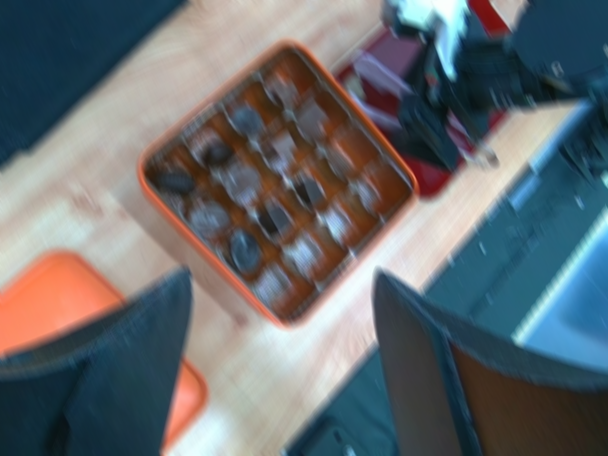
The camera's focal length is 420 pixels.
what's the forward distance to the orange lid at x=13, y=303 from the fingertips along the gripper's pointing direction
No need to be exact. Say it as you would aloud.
Three inches

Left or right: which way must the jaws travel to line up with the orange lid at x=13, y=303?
Left

